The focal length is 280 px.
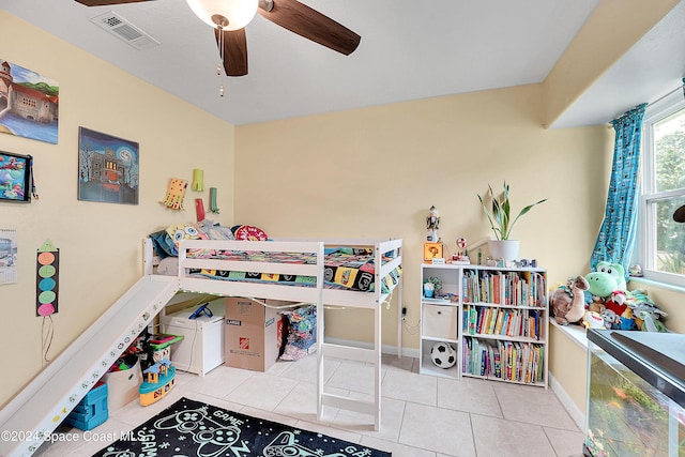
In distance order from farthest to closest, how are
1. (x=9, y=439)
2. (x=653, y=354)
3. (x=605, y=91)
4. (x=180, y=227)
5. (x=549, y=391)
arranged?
1. (x=180, y=227)
2. (x=549, y=391)
3. (x=605, y=91)
4. (x=9, y=439)
5. (x=653, y=354)

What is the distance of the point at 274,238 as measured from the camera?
3227 millimetres

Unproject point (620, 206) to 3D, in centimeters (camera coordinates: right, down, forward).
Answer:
(205, -17, 206)

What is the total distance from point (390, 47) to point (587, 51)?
1219 mm

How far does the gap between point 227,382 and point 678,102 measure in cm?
368

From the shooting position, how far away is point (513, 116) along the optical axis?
2.48m

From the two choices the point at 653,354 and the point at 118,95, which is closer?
the point at 653,354

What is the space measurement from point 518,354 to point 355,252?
1577 mm

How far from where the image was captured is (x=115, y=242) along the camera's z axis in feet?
7.30

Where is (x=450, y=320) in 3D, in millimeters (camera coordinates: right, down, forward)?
(919, 786, 2387)

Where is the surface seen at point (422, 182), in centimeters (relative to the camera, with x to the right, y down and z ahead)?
(78, -45, 273)

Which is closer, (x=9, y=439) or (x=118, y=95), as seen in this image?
(x=9, y=439)

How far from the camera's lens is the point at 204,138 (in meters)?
3.03

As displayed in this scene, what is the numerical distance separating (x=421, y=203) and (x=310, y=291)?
148 centimetres

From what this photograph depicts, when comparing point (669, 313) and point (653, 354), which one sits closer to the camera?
point (653, 354)

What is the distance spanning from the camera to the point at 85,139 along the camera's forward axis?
6.64 feet

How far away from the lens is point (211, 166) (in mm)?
3109

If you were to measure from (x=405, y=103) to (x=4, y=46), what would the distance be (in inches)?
112

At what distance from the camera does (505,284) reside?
2299mm

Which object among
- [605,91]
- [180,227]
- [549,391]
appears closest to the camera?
[605,91]

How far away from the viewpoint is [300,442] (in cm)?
164

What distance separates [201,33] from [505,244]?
2709mm

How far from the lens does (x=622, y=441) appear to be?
1.23m
